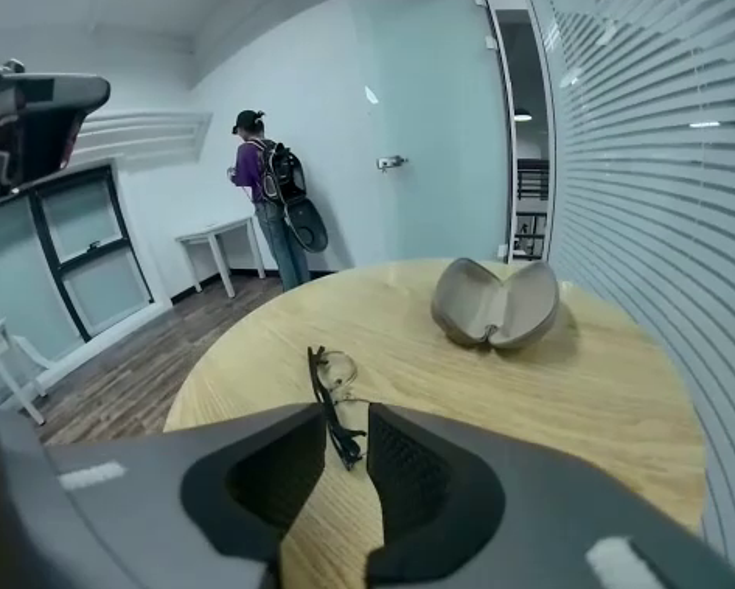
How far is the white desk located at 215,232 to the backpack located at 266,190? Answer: Looks like 94.2 centimetres.
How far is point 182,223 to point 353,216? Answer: Looks like 218.5 centimetres.
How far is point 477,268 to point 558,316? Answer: Looks like 13.5 centimetres.
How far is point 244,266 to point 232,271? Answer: Looks like 31.6 centimetres.
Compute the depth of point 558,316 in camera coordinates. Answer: Estimated at 27.5 centimetres.
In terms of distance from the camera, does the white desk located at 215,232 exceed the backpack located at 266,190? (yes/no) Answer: Yes
